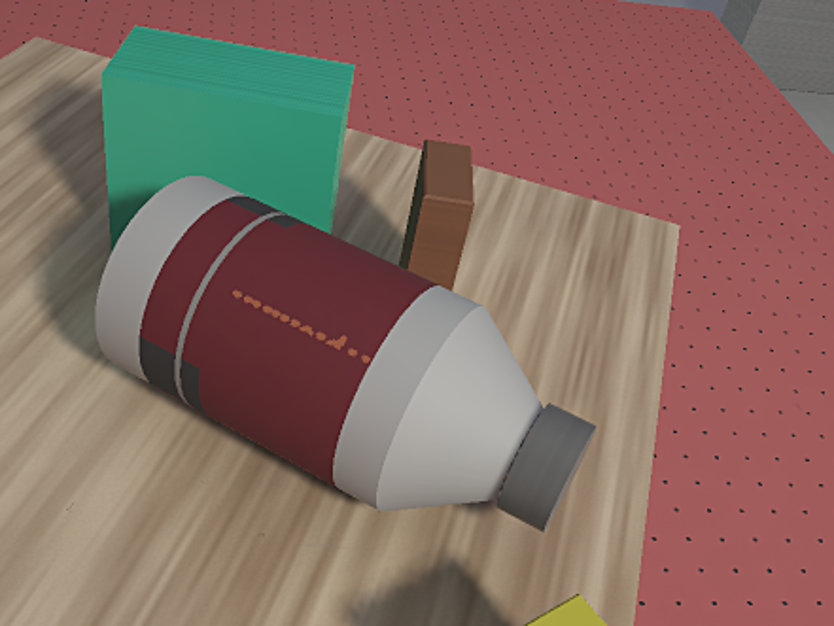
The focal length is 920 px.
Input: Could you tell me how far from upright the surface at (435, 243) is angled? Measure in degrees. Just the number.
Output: 0
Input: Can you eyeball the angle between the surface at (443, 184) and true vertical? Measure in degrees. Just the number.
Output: 90
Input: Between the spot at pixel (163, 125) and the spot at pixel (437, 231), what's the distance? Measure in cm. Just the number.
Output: 9.1
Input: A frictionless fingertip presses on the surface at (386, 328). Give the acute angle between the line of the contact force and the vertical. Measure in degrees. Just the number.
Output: 20
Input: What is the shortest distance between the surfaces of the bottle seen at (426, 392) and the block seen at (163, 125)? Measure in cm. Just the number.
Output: 1.6
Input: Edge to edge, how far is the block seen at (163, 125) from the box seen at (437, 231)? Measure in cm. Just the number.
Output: 2.7
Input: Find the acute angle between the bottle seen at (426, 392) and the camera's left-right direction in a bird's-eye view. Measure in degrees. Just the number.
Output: 28
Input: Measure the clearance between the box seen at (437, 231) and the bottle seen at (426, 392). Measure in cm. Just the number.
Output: 2.3
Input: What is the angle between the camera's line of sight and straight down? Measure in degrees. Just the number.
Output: 51
